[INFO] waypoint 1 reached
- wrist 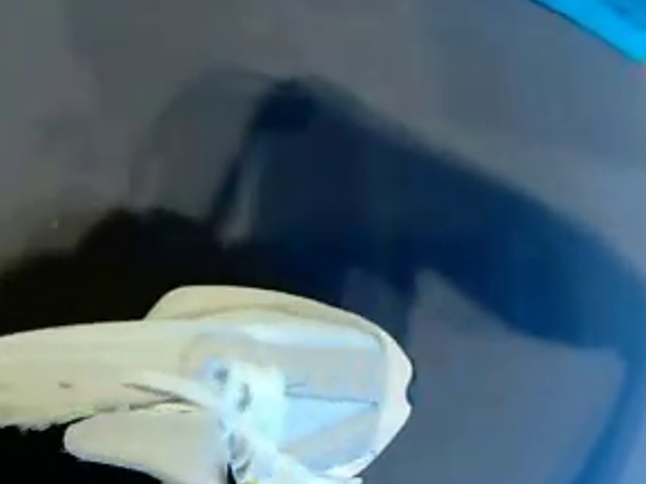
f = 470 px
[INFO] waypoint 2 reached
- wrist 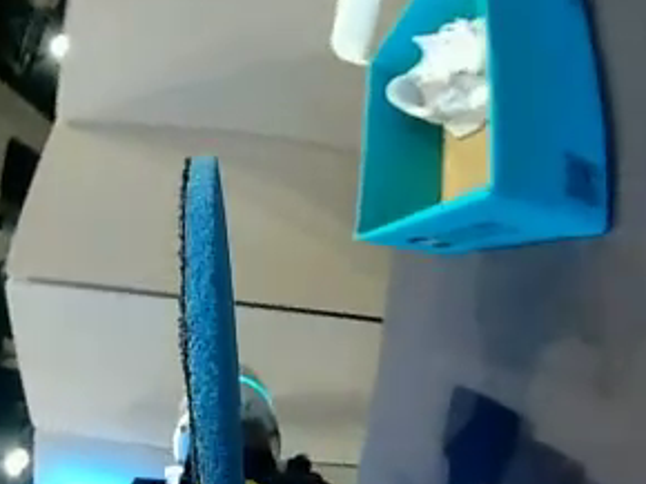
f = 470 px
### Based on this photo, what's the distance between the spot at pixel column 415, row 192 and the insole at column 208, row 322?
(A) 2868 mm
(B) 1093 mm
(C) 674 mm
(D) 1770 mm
(C) 674 mm

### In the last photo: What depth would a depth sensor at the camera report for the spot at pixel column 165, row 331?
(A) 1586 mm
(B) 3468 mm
(A) 1586 mm

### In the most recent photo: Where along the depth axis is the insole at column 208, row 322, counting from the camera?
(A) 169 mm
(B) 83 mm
(B) 83 mm

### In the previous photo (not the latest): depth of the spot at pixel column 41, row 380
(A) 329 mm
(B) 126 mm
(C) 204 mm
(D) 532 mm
(B) 126 mm

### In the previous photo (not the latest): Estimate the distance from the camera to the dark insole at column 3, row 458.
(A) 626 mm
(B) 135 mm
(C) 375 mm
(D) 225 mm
(B) 135 mm

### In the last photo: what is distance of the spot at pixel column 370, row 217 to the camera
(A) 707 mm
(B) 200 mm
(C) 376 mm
(A) 707 mm

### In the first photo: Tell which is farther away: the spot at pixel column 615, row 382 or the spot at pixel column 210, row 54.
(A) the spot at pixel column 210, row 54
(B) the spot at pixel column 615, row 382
(B) the spot at pixel column 615, row 382

